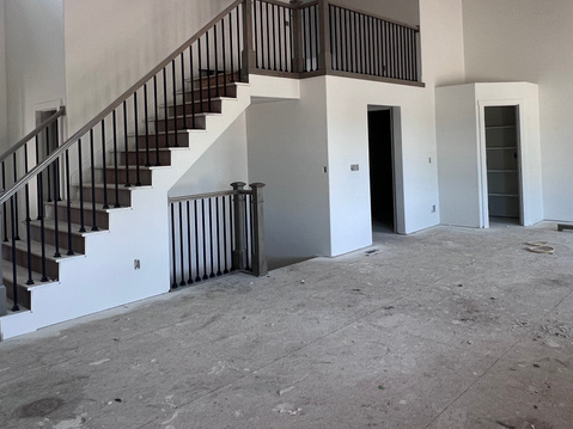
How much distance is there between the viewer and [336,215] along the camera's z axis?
6.80m

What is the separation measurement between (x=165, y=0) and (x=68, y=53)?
5.29ft

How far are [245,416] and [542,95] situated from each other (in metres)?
7.43

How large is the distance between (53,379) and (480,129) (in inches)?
272

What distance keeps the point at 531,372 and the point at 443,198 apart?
562 cm

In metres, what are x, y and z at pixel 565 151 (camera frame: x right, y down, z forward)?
(4.59, -1.07, 8.04)

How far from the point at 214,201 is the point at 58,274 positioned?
81.8 inches

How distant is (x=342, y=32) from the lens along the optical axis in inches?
280

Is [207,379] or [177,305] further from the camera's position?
[177,305]

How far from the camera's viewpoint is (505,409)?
2936 mm

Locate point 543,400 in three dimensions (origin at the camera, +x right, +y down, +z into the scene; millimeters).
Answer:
(1461, 1021, 2997)

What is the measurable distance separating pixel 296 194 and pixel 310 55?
7.67ft

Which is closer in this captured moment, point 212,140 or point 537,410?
point 537,410

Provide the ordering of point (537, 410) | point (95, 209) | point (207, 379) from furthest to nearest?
point (95, 209), point (207, 379), point (537, 410)

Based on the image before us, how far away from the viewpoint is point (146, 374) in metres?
3.62

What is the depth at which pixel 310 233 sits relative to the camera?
7.07 m

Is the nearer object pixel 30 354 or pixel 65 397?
pixel 65 397

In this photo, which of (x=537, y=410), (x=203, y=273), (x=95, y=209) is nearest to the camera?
(x=537, y=410)

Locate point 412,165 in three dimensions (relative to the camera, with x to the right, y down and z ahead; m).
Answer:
(2.05, -0.84, 8.09)

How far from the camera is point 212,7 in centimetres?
729

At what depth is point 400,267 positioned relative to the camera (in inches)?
240

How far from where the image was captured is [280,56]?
685 cm

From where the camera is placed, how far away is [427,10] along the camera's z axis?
8064mm
